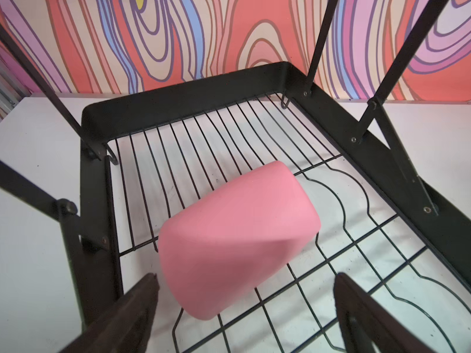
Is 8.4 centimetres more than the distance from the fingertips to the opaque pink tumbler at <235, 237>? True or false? true
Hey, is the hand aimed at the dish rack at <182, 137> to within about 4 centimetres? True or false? false
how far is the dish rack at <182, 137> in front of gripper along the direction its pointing approx. 0.202 metres
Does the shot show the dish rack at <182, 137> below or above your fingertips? above
